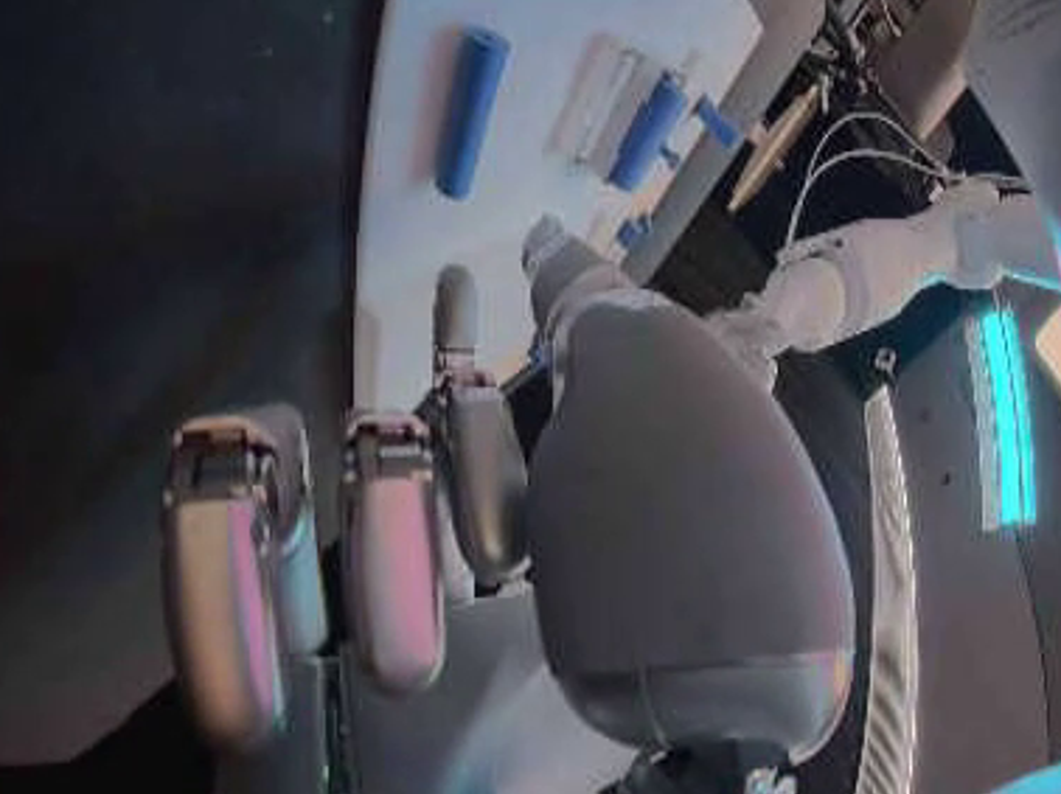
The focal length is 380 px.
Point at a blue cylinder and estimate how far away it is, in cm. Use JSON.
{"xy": [484, 51], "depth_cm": 9.9}
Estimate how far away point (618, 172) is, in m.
0.211
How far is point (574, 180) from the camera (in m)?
0.225
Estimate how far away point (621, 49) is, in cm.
14.9
